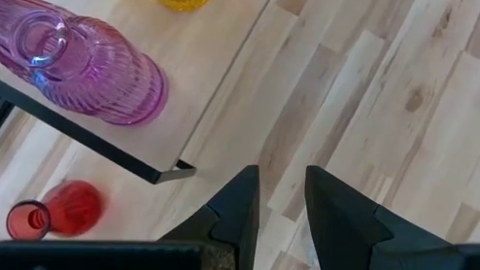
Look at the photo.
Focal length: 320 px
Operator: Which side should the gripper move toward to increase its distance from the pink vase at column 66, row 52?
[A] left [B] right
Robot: B
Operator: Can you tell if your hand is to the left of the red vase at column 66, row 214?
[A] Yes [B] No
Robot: B
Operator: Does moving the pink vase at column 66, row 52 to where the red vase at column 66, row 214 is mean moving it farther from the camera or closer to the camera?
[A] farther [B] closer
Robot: A
